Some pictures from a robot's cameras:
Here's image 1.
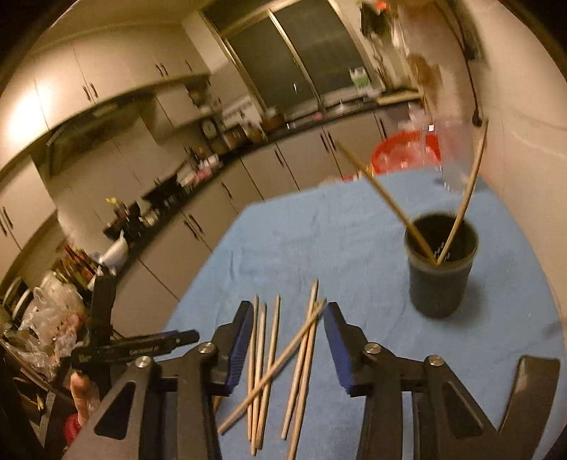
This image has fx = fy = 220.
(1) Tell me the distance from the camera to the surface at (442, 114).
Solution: Its depth is about 65.4 cm.
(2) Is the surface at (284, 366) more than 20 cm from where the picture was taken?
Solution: yes
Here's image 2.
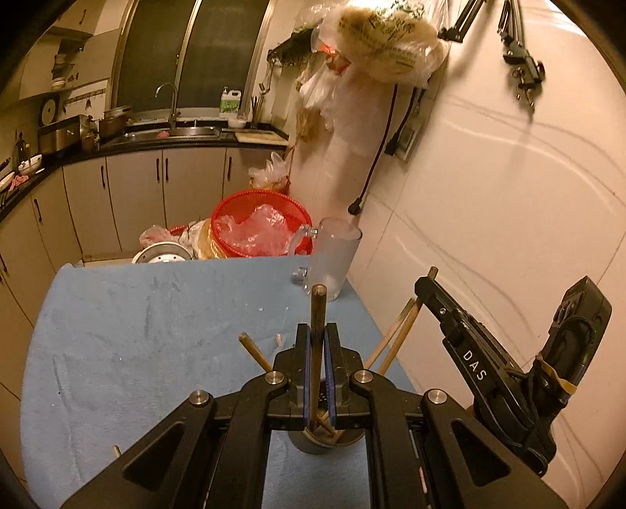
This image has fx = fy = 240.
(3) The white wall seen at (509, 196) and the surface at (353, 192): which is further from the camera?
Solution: The surface at (353, 192), by depth.
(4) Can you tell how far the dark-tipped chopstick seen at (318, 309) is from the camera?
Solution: Roughly 10.6 cm.
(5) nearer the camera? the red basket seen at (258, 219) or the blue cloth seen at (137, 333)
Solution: The nearer one is the blue cloth.
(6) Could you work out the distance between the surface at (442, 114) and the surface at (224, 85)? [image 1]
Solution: Approximately 191.2 cm.
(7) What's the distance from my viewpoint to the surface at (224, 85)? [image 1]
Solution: About 161.7 cm from the camera.
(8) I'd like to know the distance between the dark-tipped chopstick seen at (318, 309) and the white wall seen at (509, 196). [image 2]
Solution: 38.1 cm
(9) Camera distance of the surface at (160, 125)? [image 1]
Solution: The depth is 133.2 cm.
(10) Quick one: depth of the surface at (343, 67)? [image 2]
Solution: Its depth is about 48.8 cm.
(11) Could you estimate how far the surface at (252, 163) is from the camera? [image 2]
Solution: Its depth is about 123.0 cm.
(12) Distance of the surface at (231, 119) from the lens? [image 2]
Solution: Its depth is about 134.3 cm.
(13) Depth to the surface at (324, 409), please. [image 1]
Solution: The camera is 18.7 cm from the surface at (324, 409).
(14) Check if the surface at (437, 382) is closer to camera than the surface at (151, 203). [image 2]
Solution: yes
